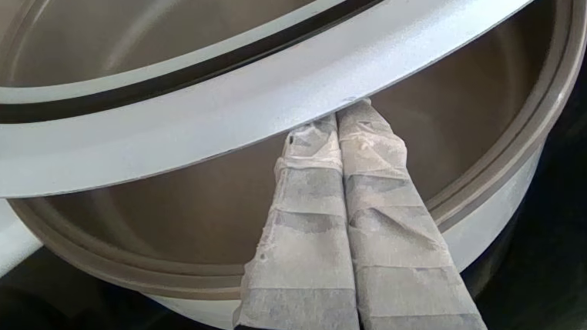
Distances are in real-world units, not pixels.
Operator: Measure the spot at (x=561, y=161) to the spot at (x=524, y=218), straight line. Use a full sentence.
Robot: From the spot at (x=561, y=161) to the spot at (x=524, y=218) it is 4.5 centimeters.
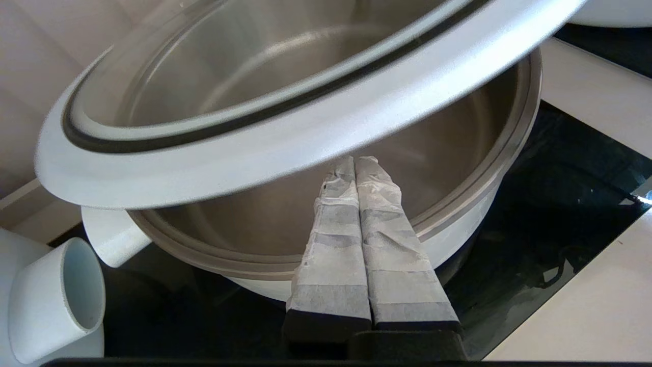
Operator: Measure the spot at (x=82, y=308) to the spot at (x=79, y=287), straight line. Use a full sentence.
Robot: From the spot at (x=82, y=308) to the spot at (x=79, y=287) it is 1.8 centimeters.
